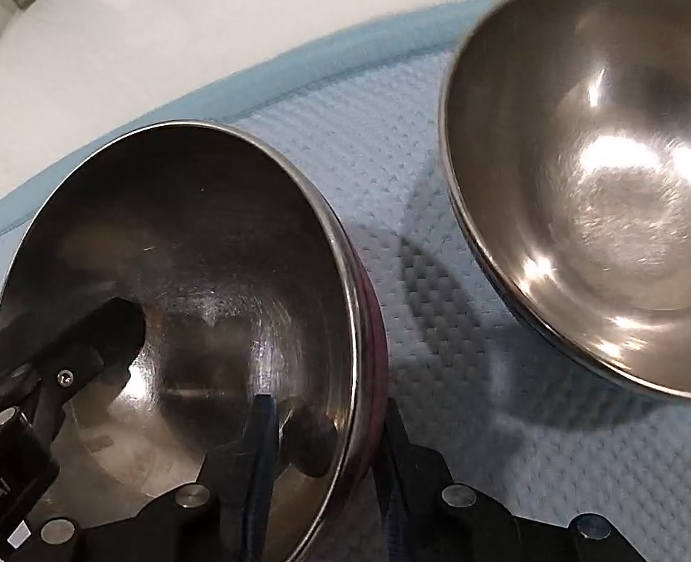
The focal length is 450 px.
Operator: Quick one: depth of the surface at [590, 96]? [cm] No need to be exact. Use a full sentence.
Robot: The image puts the surface at [590, 96] at a depth of 11 cm.
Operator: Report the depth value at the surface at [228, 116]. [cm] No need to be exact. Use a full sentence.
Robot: From the lens, the surface at [228, 116] is about 20 cm away.
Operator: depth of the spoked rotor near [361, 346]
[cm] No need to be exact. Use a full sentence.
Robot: I don't see any spoked rotor in this image.
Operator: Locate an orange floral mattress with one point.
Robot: This photo doesn't show any orange floral mattress.
